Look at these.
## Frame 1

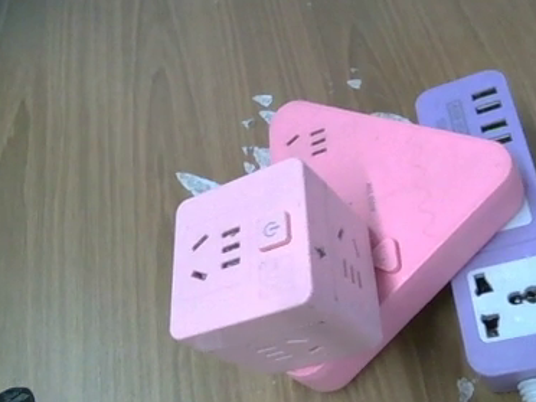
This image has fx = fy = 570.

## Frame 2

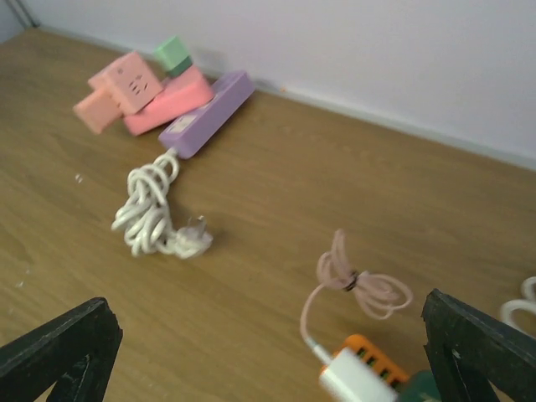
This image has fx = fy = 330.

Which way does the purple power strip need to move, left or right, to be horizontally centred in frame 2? right
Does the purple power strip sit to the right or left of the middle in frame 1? right
